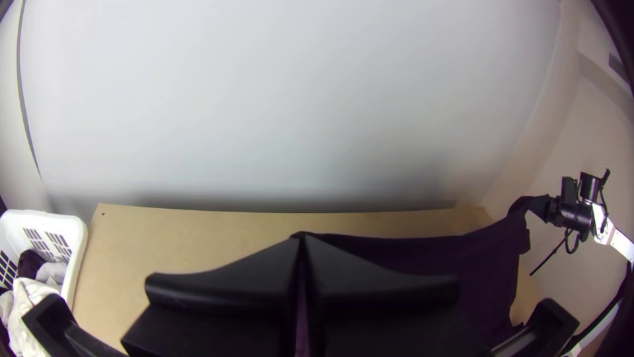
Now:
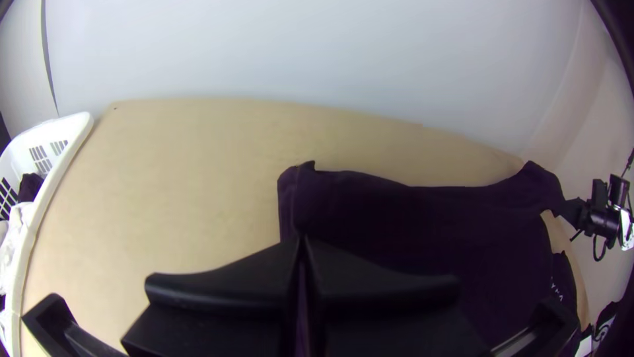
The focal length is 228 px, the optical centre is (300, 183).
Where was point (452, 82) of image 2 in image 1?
[411, 159]
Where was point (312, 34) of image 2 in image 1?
[275, 138]
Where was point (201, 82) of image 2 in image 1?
[176, 179]
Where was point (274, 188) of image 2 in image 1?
hidden
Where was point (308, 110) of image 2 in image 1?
[273, 220]
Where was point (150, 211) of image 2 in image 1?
hidden
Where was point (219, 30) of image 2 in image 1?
[189, 135]
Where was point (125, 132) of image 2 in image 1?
[120, 249]
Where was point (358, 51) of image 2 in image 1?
[320, 149]
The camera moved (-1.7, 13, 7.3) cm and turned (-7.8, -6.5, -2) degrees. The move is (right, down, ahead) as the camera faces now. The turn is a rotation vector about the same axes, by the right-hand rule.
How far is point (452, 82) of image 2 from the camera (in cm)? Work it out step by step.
Same point in image 1: (411, 159)
Lens distortion: too large to triangulate
Depth by eye: about 44.7 cm
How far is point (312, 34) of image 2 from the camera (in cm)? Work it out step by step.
Same point in image 1: (275, 138)
Lens distortion: too large to triangulate
Depth by eye: about 36.7 cm
